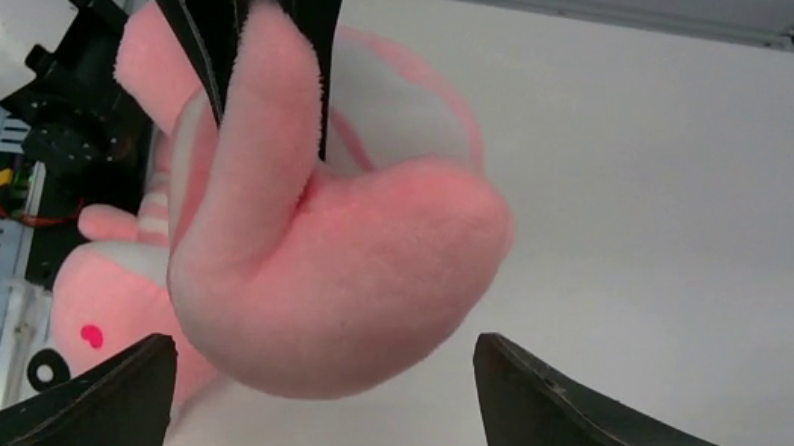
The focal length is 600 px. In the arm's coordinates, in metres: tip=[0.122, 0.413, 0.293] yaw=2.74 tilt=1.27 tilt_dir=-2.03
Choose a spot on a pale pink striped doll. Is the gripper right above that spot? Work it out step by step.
Pale pink striped doll: pixel (347, 263)
Spot straight below the gripper: (324, 348)
Offset right in the picture: about -0.002 m
Offset up in the picture: about 0.008 m
Picture right, in the arm's axes = (cos(yaw), sin(yaw)) = (cos(2.74), sin(2.74)) = (-0.920, 0.391)
Picture up, in the arm's axes = (-sin(yaw), cos(yaw)) = (-0.391, -0.920)
Move = offset right * picture right + offset up * picture up = -0.002 * (-0.920, 0.391) + 0.008 * (-0.391, -0.920) = (-0.001, -0.008) m
Target = tip + move = (0.122, 0.413) + (-0.001, -0.008) = (0.121, 0.405) m
Distance to move = sqrt((-0.001)^2 + (-0.008)^2) = 0.008 m
Lined up (within 0.02 m)? 0.008 < 0.02, so yes
